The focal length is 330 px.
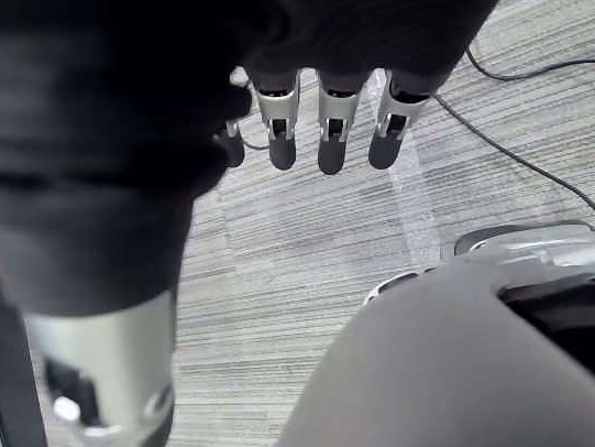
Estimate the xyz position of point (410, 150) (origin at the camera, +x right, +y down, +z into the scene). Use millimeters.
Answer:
(194, -125, 576)

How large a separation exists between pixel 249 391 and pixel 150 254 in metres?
0.77

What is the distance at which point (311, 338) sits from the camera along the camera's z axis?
66.9 cm

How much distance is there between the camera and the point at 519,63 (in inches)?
20.12

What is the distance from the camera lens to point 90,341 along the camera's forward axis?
0.215 feet

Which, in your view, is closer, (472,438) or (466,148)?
(472,438)

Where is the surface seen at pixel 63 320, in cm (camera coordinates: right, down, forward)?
(-4.5, 1.9, 6.3)

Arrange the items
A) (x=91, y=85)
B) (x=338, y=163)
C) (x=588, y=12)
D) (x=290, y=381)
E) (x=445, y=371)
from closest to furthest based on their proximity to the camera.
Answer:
(x=91, y=85) < (x=445, y=371) < (x=338, y=163) < (x=588, y=12) < (x=290, y=381)

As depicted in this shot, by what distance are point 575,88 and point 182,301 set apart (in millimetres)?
842

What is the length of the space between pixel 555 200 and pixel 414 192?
198mm

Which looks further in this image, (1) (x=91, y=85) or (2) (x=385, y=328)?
(2) (x=385, y=328)

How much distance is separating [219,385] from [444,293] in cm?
73.9

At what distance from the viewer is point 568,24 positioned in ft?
1.59

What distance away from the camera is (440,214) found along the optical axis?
1.850 ft

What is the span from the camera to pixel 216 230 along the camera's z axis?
749 mm

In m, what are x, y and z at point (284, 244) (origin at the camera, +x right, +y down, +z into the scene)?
(-0.028, 0.044, 0.683)

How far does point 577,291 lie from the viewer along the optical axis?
0.583 ft

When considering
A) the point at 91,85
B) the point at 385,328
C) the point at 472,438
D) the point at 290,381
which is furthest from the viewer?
the point at 290,381

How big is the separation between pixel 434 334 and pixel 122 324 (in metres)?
0.12

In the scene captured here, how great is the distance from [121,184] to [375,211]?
0.58m

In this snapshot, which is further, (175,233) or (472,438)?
(472,438)

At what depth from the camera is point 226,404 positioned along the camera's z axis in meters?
0.76

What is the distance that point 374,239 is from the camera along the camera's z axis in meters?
0.61
